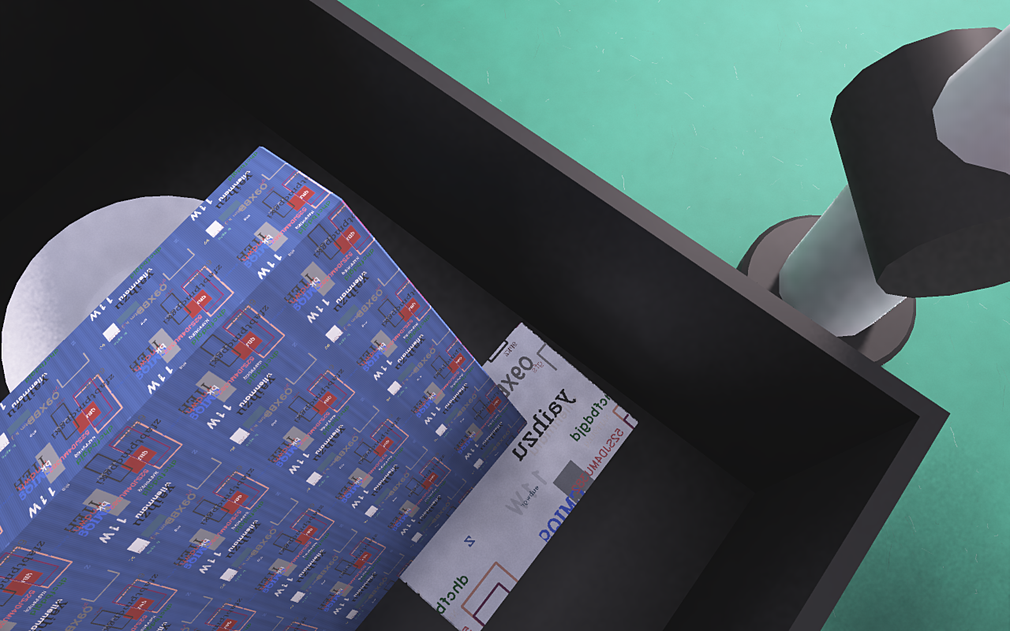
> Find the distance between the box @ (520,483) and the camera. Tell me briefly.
The box @ (520,483) is at a depth of 0.449 m.
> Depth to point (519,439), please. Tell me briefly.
The range from the camera to point (519,439) is 0.456 m.
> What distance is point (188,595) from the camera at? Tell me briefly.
Along the camera's viewing axis, point (188,595) is 0.292 m out.
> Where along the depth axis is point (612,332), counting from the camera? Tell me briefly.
Measured from the camera, point (612,332) is 0.463 m away.
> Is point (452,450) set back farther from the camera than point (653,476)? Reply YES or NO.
NO
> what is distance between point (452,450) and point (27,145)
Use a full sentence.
The segment joining point (452,450) and point (27,145) has a length of 0.437 m.
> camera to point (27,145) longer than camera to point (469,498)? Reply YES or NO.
YES
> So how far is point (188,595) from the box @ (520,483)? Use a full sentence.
In the real scene, point (188,595) and the box @ (520,483) are separated by 0.207 m, point to point.
